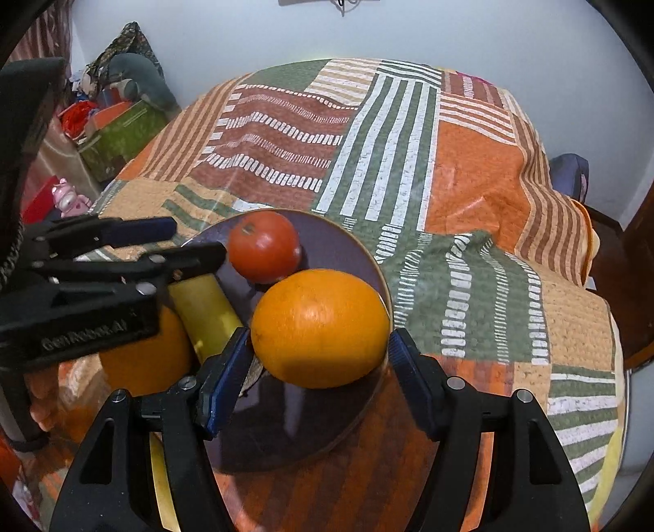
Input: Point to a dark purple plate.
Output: (x=348, y=246)
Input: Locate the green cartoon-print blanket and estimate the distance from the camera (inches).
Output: no green cartoon-print blanket in view
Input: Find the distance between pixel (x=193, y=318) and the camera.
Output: 5.4 inches
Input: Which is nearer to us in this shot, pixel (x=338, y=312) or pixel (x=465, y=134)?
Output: pixel (x=338, y=312)
